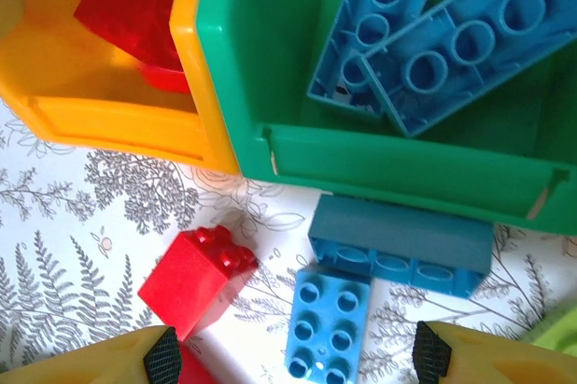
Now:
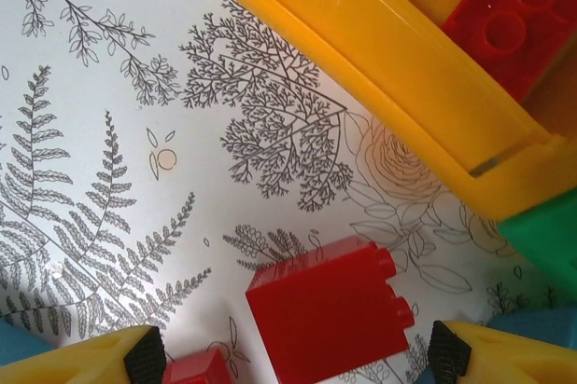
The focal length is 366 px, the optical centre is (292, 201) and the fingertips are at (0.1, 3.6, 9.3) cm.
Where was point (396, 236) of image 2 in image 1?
[239, 212]
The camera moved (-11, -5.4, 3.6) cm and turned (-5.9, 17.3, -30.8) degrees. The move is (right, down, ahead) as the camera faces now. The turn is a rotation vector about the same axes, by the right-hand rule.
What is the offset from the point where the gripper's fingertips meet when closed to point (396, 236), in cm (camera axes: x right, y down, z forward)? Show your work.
In image 1: (239, 212)
Lens distortion: small
Without the rotation = (239, 212) rotated by (5.9, -17.3, 30.8) degrees = (135, 112)
Shift in x = 135 − 396 = -261 px
Pixels from centre = 135 − 292 = -157 px
Depth = (focal length × move right − pixels from centre × move ahead) ÷ shift = (366 × (-11) − (-157) × 3.6) ÷ (-261) = (-4026 − (-565.2)) ÷ (-261) = -3460.8 ÷ (-261) = 13.3 cm
Right of the camera = (x − centre x) × depth ÷ focal length = (396 − 292) × 13.3 ÷ 366 = 3.8 cm
Down from the camera = (y − centre y) × depth ÷ focal length = (236 − 201) × 13.3 ÷ 366 = 1.3 cm
Offset = (right, down, depth) − fingertips = (3.8, 1.3, 13.3) − (0.1, 3.6, 9.3) = (3.7, -2.3, 4.0) cm
Between the fingers? no
